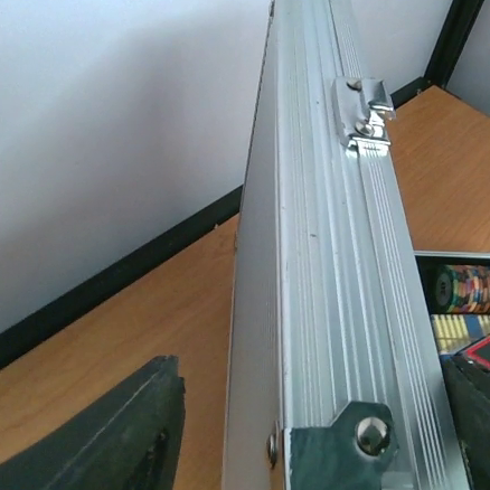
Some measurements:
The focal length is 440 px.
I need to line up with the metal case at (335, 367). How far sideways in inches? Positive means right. +0.2
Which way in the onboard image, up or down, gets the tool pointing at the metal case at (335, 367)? up
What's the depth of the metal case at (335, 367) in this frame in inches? 3.1
